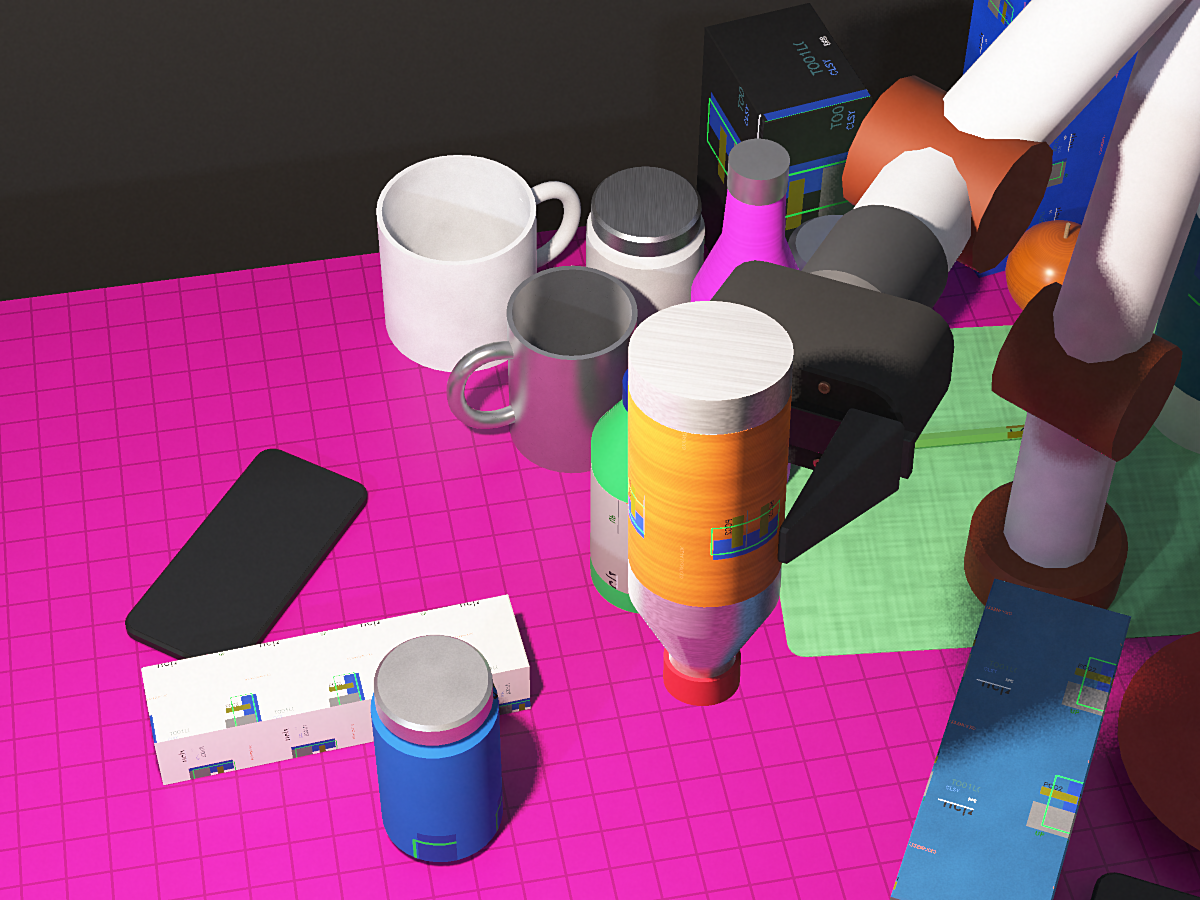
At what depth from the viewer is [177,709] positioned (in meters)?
1.24

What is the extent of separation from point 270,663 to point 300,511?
5.03 inches

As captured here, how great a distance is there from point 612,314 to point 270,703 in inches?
11.72

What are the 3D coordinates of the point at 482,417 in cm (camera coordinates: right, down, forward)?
(-6.5, -1.8, 138.0)

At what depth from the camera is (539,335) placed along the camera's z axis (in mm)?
1397

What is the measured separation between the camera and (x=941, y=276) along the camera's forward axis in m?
1.04

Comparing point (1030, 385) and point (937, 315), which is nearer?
point (937, 315)

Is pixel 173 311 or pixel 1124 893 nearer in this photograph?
pixel 1124 893

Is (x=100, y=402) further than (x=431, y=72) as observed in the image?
No

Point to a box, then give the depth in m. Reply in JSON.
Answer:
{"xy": [308, 689], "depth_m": 1.247}

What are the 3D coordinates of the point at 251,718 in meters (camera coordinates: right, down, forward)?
(-0.172, 0.132, 1.235)

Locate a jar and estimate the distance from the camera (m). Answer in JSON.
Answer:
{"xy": [647, 235], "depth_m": 1.378}

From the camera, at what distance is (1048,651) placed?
1.06 m

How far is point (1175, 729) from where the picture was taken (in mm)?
1274

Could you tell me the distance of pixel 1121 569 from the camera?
4.297 ft

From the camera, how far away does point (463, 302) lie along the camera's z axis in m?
1.40

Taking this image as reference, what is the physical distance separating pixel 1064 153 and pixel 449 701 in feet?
1.74

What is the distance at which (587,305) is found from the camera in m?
1.39

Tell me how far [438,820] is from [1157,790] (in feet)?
1.17
